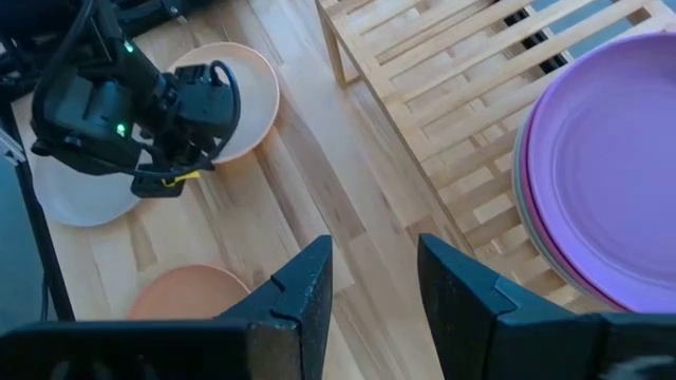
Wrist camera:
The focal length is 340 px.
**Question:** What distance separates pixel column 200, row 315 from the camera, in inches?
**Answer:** Its depth is about 17.5 inches.

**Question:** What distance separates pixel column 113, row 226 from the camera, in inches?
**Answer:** Its depth is about 19.0 inches.

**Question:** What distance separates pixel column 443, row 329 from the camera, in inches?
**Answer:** Its depth is about 3.3 inches.

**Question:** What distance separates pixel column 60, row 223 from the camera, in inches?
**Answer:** Its depth is about 19.4 inches.

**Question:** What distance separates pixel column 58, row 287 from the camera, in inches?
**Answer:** Its depth is about 18.5 inches.

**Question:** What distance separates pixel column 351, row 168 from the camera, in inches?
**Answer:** Its depth is about 18.4 inches.

